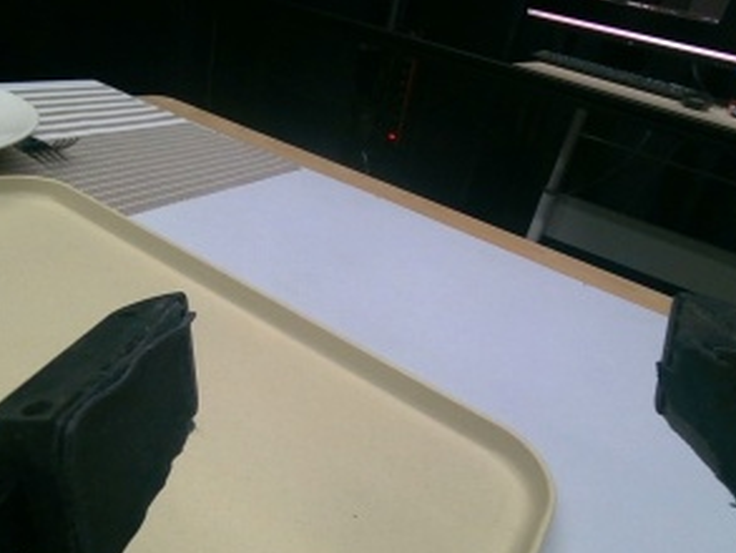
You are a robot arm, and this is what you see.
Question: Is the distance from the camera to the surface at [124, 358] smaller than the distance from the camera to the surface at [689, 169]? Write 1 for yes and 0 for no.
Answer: 1

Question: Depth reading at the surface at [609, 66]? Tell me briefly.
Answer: Looks like 57.9 inches.

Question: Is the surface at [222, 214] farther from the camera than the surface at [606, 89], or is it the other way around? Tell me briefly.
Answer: That would be the surface at [606, 89].

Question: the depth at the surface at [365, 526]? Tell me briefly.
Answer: Approximately 7.8 inches.

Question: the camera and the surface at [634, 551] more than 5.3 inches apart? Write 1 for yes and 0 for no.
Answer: 1

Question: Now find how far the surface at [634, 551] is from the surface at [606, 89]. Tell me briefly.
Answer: The distance is about 44.7 inches.

